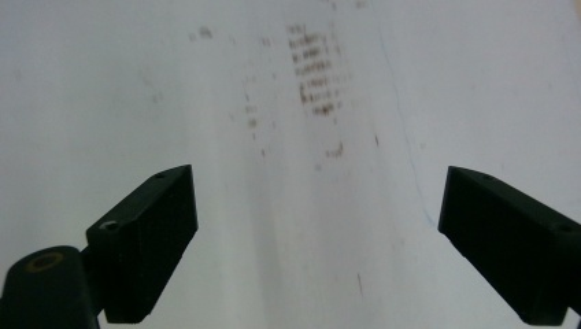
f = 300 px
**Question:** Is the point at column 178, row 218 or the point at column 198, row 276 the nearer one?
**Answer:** point at column 178, row 218

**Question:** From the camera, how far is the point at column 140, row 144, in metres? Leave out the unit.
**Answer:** 0.201

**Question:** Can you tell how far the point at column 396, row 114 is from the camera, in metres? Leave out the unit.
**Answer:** 0.235

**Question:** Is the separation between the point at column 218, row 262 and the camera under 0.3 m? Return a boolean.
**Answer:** True

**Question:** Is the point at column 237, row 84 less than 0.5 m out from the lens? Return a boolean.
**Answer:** True

